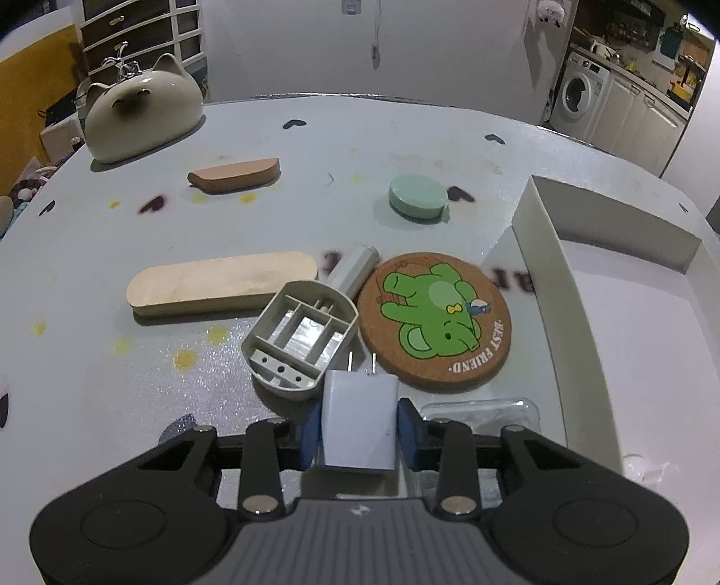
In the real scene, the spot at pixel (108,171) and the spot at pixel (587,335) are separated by 52 cm, point to point.
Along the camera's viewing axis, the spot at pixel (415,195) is 25 cm out.
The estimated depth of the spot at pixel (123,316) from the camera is 20 cm.
